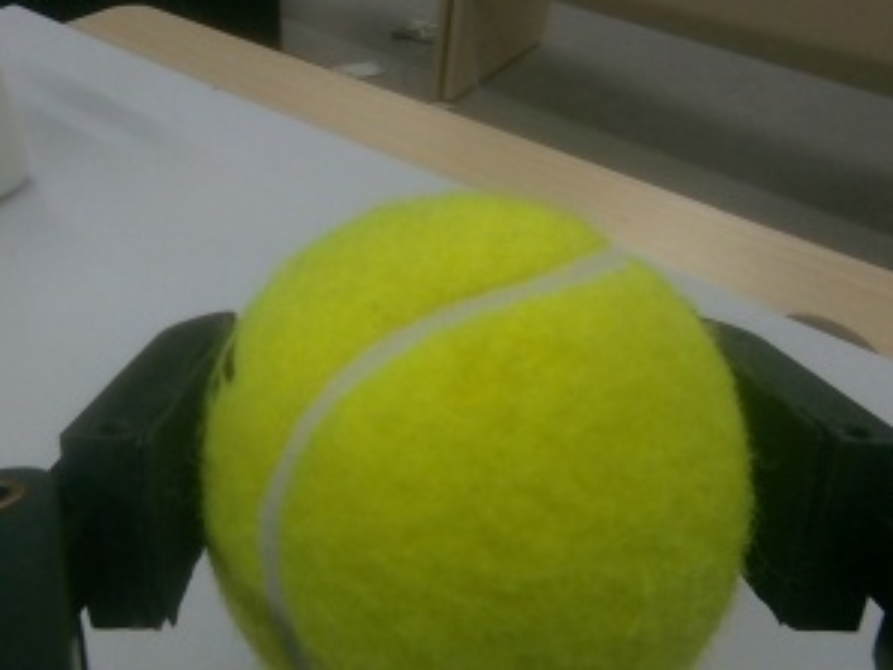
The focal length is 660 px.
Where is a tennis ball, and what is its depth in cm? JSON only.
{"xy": [479, 494], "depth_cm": 6.0}
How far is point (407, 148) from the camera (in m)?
0.391
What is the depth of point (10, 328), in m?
0.248
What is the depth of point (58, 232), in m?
0.288
